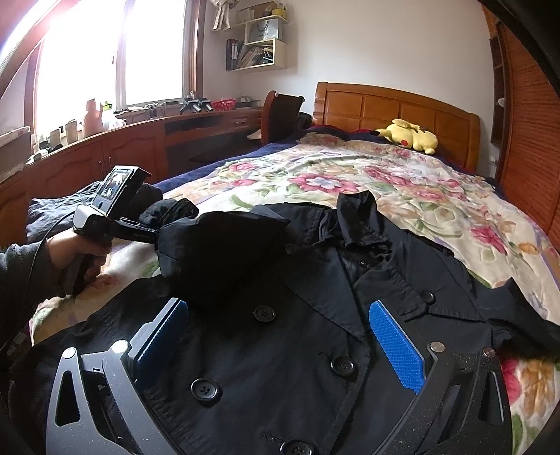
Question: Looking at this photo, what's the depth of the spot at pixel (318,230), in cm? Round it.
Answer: approx. 35 centimetres

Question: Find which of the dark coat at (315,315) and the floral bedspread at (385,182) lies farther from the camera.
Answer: the floral bedspread

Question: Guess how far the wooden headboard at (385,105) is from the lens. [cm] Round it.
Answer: approx. 127 centimetres

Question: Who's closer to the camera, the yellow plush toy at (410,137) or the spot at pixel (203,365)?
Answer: the spot at pixel (203,365)

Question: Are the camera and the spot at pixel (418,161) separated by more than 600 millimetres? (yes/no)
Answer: yes

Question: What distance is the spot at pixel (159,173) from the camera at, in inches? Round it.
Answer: approx. 41 inches

